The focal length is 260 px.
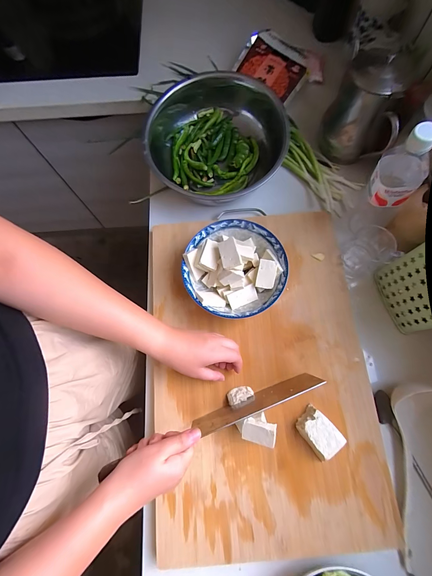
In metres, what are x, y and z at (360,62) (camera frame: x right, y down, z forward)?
(0.259, -0.402, 0.468)

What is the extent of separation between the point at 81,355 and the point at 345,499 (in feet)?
1.456

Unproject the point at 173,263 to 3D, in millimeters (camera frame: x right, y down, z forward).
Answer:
(-82, -45, 502)

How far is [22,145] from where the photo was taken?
2.577 ft

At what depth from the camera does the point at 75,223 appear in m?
1.178

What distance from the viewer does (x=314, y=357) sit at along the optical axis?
0.446m

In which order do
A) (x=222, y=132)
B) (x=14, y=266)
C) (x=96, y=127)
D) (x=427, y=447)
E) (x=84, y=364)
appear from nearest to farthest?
(x=14, y=266) < (x=84, y=364) < (x=427, y=447) < (x=222, y=132) < (x=96, y=127)

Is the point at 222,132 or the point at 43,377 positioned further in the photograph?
the point at 222,132

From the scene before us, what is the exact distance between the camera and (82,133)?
2.446ft

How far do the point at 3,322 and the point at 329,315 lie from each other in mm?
479

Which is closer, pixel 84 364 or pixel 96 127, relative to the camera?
pixel 84 364

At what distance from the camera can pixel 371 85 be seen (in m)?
0.442

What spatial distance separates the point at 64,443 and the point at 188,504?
22.4 centimetres

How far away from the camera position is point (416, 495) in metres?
0.393

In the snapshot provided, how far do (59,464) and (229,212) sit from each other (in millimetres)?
487

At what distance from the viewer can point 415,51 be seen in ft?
1.820

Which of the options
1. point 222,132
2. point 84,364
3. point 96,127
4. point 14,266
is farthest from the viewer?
point 96,127

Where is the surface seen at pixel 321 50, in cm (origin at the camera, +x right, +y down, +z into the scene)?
(25.5, -56.9, 63.2)

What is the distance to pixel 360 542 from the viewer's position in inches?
14.24

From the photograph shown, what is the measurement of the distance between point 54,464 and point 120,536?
109.2 cm

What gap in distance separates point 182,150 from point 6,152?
2.008ft

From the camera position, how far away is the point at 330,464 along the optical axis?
39.5 cm
